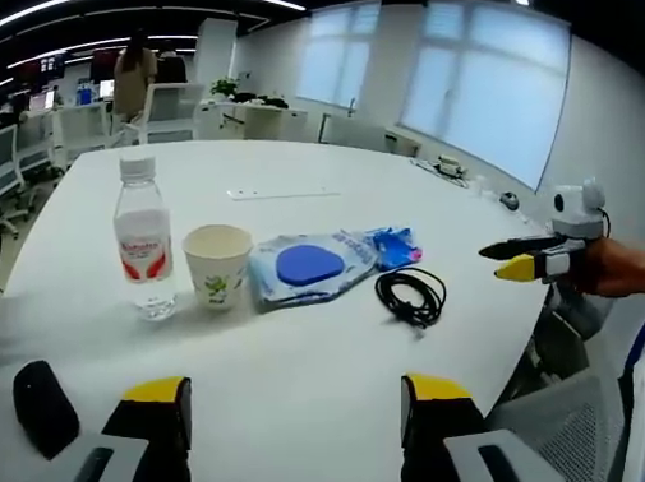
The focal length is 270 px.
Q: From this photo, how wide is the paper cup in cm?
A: 5.8 cm.
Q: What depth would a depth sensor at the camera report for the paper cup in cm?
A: 26.0 cm.
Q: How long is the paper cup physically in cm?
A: 9.4 cm.
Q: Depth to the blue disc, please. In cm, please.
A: 38.6 cm.
